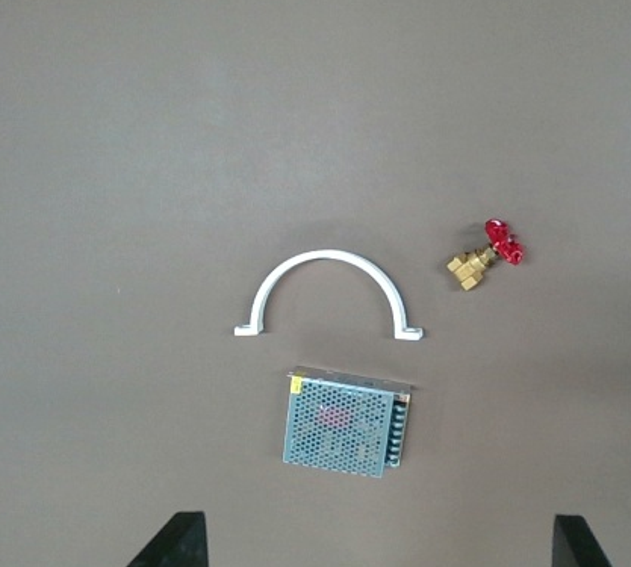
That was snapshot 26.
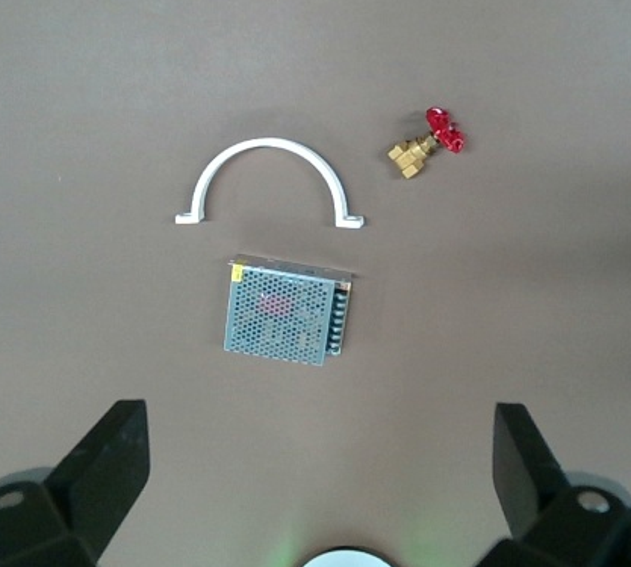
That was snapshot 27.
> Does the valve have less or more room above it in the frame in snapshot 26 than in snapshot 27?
more
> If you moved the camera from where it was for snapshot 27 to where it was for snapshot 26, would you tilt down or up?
up
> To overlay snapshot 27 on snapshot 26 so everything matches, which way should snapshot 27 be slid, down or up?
down
